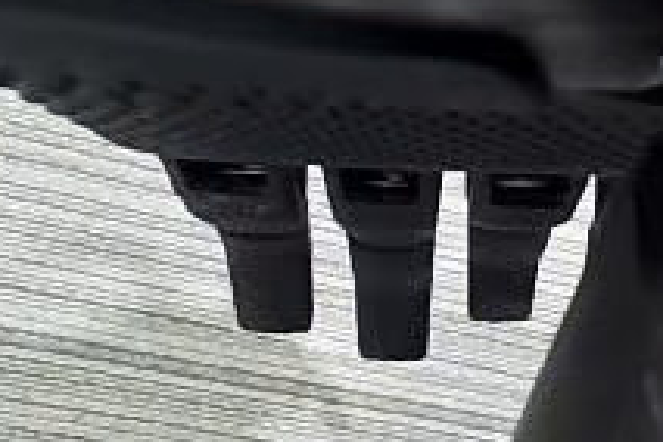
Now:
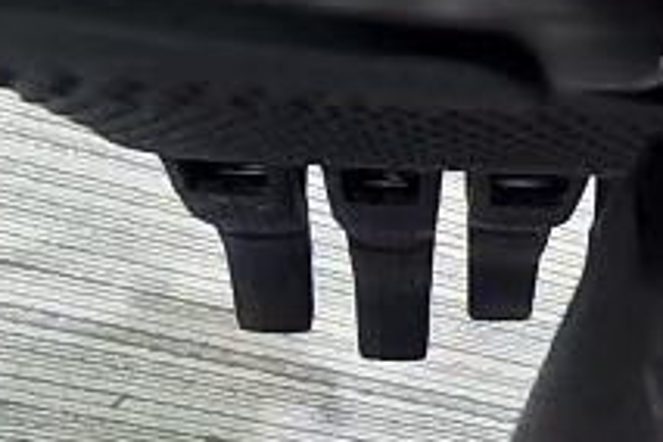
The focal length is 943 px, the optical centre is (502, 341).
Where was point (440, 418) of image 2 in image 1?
[408, 426]
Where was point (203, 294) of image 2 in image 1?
[164, 305]
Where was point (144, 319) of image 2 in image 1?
[104, 331]
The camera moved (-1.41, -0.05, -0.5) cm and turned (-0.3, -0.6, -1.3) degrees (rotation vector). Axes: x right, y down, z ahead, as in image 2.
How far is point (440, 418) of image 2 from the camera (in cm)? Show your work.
Match in image 1: (408, 426)
Lens distortion: small
Without the rotation = (408, 426) rotated by (0.3, 0.6, 1.3) degrees = (416, 419)
Parallax in x = 416 - 440 = -24 px
Pixels from centre = 416 - 502 = -86 px
Depth = (focal length * move right - pixels from centre * move ahead) / parallax = (943 * (-1.41) - (-86) * (-0.5)) / (-24) = (-1329.63 - 43) / (-24) = -1372.63 / (-24) = 57.2 cm
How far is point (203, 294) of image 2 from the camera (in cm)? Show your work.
Match in image 1: (164, 305)
Lens distortion: small
Without the rotation = (164, 305) rotated by (0.3, 0.6, 1.3) degrees = (176, 293)
Parallax in x = 176 - 203 = -27 px
Pixels from centre = 176 - 502 = -326 px
Depth = (focal length * move right - pixels from centre * move ahead) / parallax = (943 * (-1.41) - (-326) * (-0.5)) / (-27) = (-1329.63 - 163) / (-27) = -1492.63 / (-27) = 55.3 cm
